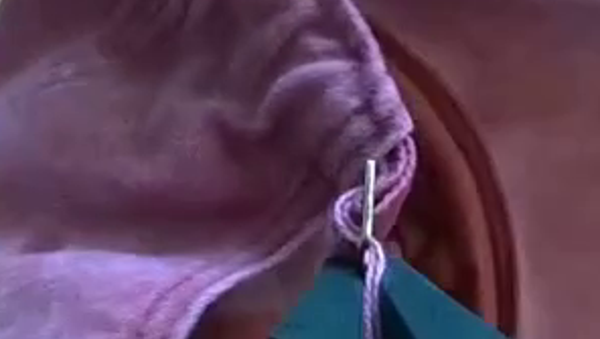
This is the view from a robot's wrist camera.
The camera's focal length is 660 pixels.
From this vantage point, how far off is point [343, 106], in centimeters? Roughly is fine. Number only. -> 11
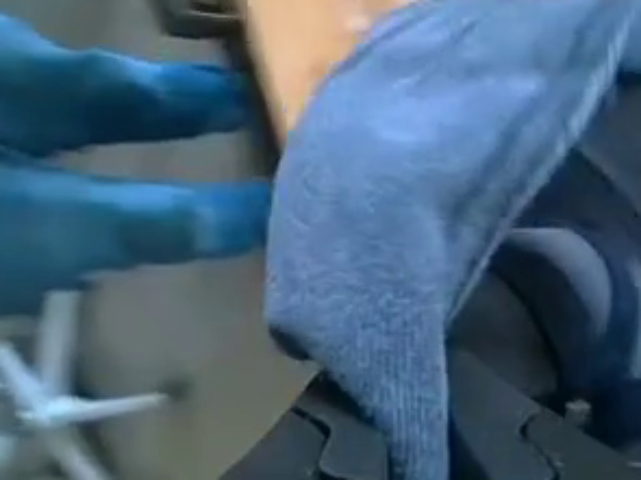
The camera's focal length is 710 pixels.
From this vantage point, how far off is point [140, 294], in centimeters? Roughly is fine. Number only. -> 169
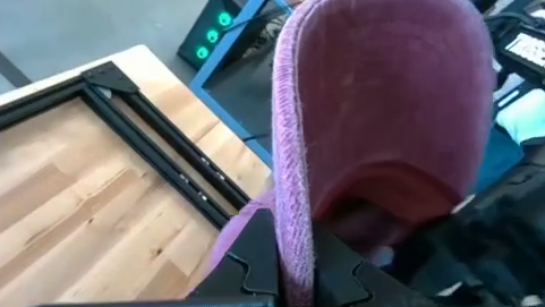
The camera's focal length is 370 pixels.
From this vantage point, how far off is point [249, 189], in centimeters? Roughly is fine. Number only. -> 60
